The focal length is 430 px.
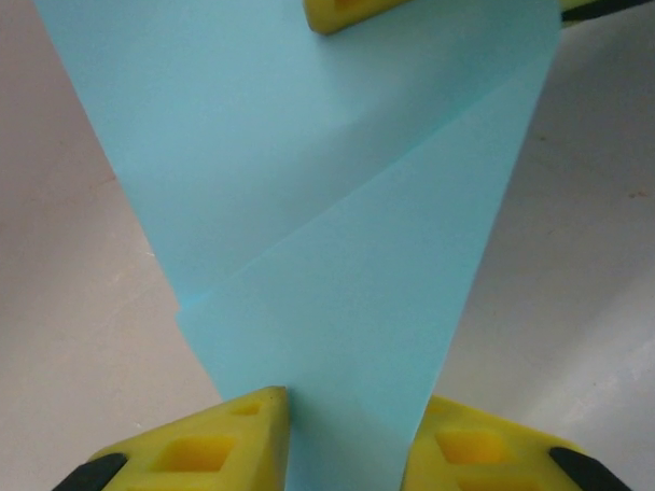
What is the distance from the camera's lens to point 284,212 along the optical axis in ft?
0.37

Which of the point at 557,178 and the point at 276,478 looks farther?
the point at 557,178

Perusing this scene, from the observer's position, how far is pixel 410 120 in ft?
0.35

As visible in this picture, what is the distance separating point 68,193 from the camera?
0.14 m

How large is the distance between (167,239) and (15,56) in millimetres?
87

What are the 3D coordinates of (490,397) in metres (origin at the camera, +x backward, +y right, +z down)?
(-0.103, 0.040, 0.037)

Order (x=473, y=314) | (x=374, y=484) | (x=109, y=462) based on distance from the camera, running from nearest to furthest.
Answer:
1. (x=109, y=462)
2. (x=374, y=484)
3. (x=473, y=314)

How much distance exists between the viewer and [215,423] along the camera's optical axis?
0.242ft

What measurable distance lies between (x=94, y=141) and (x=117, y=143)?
11 mm

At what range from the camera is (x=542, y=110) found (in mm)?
104

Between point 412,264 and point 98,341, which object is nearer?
point 412,264

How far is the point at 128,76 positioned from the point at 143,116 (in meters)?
0.01

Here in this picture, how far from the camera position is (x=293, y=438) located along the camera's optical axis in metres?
0.10

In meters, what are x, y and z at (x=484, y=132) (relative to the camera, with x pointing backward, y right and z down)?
(-0.101, 0.037, -0.027)

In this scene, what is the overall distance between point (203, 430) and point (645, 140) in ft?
0.37

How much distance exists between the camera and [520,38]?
103 mm

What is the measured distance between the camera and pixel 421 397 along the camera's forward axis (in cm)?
8.2

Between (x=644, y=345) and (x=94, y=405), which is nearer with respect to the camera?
(x=644, y=345)

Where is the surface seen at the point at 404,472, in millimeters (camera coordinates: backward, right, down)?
(-73, 13, 40)

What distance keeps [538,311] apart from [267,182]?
76 mm

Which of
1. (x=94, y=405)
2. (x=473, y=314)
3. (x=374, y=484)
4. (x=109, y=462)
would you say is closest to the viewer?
(x=109, y=462)

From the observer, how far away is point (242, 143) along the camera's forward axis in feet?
0.38

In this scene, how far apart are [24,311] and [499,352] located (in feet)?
0.47
